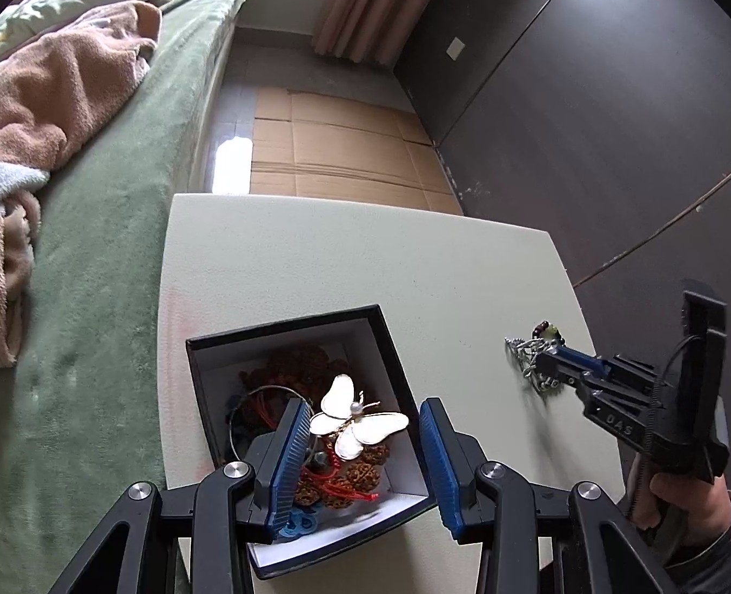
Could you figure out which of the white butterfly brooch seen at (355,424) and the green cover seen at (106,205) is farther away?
the green cover

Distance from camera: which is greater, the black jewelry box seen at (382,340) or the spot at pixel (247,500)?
the black jewelry box seen at (382,340)

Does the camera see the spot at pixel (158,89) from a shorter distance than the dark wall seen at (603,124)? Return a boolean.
true

